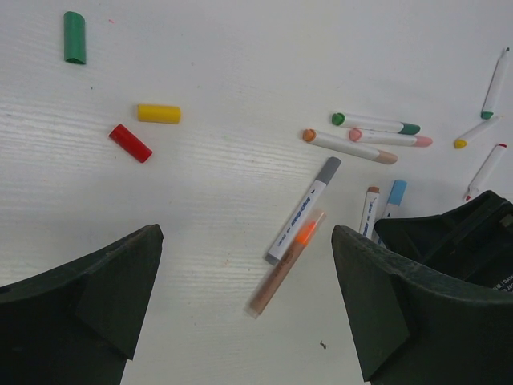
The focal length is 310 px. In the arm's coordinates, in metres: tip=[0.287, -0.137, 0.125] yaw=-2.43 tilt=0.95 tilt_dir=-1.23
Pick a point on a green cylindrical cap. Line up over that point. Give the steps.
Green cylindrical cap: at (74, 20)
Going straight down, the gripper lands at: (186, 213)
Gap right in the picture ≈ -0.076 m
Gap up in the picture ≈ 0.133 m
Picture right, in the arm's axes = (cos(yaw), sin(yaw)) = (cos(-2.43), sin(-2.43)) = (-0.757, -0.653)
Picture up, in the arm's axes = (-sin(yaw), cos(yaw)) = (0.653, -0.757)
Move = gap right · picture right + gap up · picture up = -0.076 · (-0.757, -0.653) + 0.133 · (0.653, -0.757) = (0.144, -0.051) m
New position = tip + move = (0.287, -0.137) + (0.144, -0.051) = (0.431, -0.188) m
Length of the move = √(0.144² + (-0.051)²) = 0.153 m
Already lined up (within 0.02 m)? 0.153 ≥ 0.02, so no
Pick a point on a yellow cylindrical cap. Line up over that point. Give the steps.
Yellow cylindrical cap: at (148, 112)
Going straight down, the gripper lands at: (186, 213)
Gap right in the picture ≈ -0.030 m
Gap up in the picture ≈ 0.077 m
Picture right, in the arm's axes = (cos(yaw), sin(yaw)) = (cos(-2.43), sin(-2.43)) = (-0.757, -0.653)
Picture up, in the arm's axes = (-sin(yaw), cos(yaw)) = (0.653, -0.757)
Move = gap right · picture right + gap up · picture up = -0.030 · (-0.757, -0.653) + 0.077 · (0.653, -0.757) = (0.073, -0.039) m
New position = tip + move = (0.287, -0.137) + (0.073, -0.039) = (0.360, -0.176) m
Length of the move = √(0.073² + (-0.039)²) = 0.083 m
Already lined up (within 0.02 m)? 0.083 ≥ 0.02, so no
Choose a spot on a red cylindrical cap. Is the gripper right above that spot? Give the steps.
Red cylindrical cap: at (120, 134)
Going straight down, the gripper lands at: (186, 213)
Gap right in the picture ≈ -0.048 m
Gap up in the picture ≈ 0.060 m
Picture right, in the arm's axes = (cos(yaw), sin(yaw)) = (cos(-2.43), sin(-2.43)) = (-0.757, -0.653)
Picture up, in the arm's axes = (-sin(yaw), cos(yaw)) = (0.653, -0.757)
Move = gap right · picture right + gap up · picture up = -0.048 · (-0.757, -0.653) + 0.060 · (0.653, -0.757) = (0.076, -0.014) m
New position = tip + move = (0.287, -0.137) + (0.076, -0.014) = (0.363, -0.151) m
Length of the move = √(0.076² + (-0.014)²) = 0.077 m
Lined up (within 0.02 m)? 0.077 ≥ 0.02, so no
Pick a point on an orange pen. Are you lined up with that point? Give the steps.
Orange pen: at (268, 289)
Going straight down, the gripper lands at: (186, 213)
Gap right in the picture ≈ 0.073 m
Gap up in the picture ≈ -0.072 m
Picture right, in the arm's axes = (cos(yaw), sin(yaw)) = (cos(-2.43), sin(-2.43)) = (-0.757, -0.653)
Picture up, in the arm's axes = (-sin(yaw), cos(yaw)) = (0.653, -0.757)
Move = gap right · picture right + gap up · picture up = 0.073 · (-0.757, -0.653) + (-0.072) · (0.653, -0.757) = (-0.102, 0.007) m
New position = tip + move = (0.287, -0.137) + (-0.102, 0.007) = (0.185, -0.130) m
Length of the move = √((-0.102)² + 0.007²) = 0.102 m
Lined up (within 0.02 m)? 0.102 ≥ 0.02, so no
